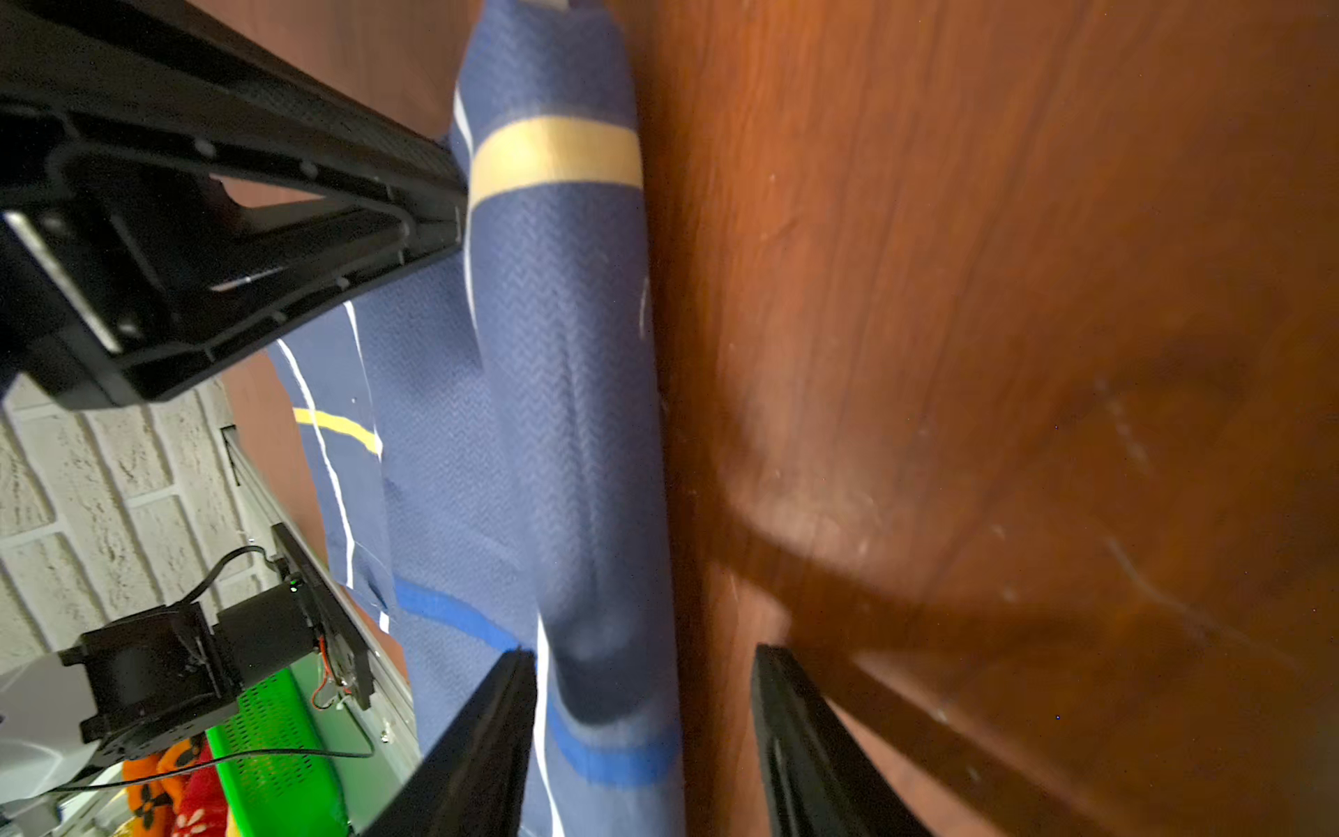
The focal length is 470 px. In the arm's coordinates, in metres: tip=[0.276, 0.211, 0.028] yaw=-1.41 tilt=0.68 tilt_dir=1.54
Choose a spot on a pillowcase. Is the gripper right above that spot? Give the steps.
Pillowcase: at (572, 406)
Where the gripper would land: (654, 681)
Gap right in the picture ≈ -0.014 m
Gap up in the picture ≈ 0.054 m
Picture right, in the arm's axes = (cos(yaw), sin(yaw)) = (cos(-1.41), sin(-1.41)) = (0.160, -0.987)
Picture up, in the arm's axes = (-sin(yaw), cos(yaw)) = (0.987, 0.160)
Move = gap right · picture right + gap up · picture up = -0.014 · (0.160, -0.987) + 0.054 · (0.987, 0.160) = (0.051, 0.022) m
Target = tip + move = (0.276, 0.211) + (0.051, 0.022) = (0.327, 0.233) m
Length of the move = √(0.051² + 0.022²) = 0.056 m
Lined up (within 0.02 m)? 0.056 ≥ 0.02, so no
